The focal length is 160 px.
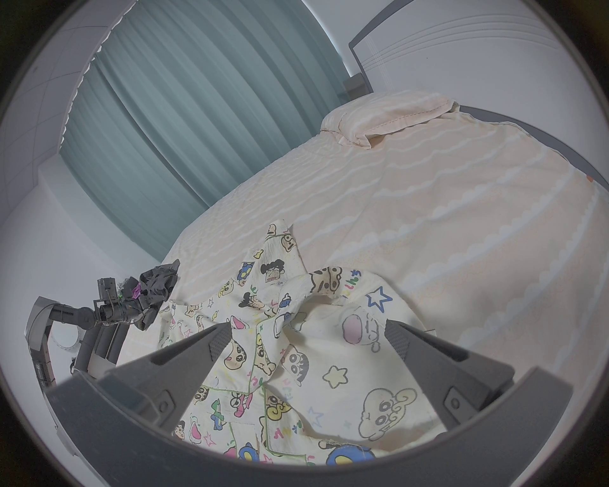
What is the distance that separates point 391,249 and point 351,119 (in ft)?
1.579

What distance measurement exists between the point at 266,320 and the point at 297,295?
0.050 metres

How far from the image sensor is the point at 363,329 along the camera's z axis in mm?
132

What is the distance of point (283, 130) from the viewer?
117.9cm

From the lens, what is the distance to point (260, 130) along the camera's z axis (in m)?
1.157

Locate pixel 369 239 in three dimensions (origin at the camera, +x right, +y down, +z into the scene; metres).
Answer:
(0.088, -0.005, 0.213)

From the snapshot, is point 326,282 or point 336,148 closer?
point 326,282

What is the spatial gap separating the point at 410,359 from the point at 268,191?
0.650 m

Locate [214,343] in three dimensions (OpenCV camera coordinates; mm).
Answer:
(-47, 52, 71)

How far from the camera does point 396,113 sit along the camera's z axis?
385mm

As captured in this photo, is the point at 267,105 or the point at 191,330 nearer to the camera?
the point at 191,330

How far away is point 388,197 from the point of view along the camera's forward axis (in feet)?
0.812

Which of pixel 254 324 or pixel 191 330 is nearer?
pixel 254 324

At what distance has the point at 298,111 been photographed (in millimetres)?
1104

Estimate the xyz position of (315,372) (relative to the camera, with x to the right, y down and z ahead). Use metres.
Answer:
(0.010, 0.123, 0.133)

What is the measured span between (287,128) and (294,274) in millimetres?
1351

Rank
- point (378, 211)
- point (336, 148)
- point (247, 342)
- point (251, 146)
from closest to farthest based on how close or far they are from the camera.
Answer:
1. point (247, 342)
2. point (378, 211)
3. point (336, 148)
4. point (251, 146)

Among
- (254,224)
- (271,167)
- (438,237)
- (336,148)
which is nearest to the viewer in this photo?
(438,237)

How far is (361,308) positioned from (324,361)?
0.204 feet

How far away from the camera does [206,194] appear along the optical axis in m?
1.486

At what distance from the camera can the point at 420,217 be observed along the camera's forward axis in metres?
0.198

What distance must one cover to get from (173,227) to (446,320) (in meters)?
2.443

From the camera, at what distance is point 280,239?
309 mm
